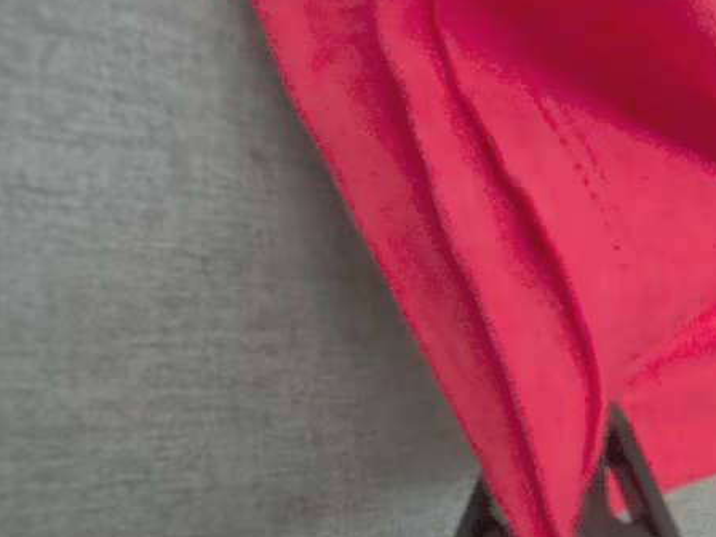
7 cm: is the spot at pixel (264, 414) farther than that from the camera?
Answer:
Yep.
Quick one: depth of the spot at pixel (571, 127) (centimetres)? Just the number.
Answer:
13.2
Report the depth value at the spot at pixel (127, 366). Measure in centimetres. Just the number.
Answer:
11.6
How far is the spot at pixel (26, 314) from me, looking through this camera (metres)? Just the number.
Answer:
0.112
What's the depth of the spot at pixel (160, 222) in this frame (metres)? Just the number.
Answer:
0.120
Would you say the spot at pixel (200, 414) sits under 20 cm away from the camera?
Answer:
Yep.
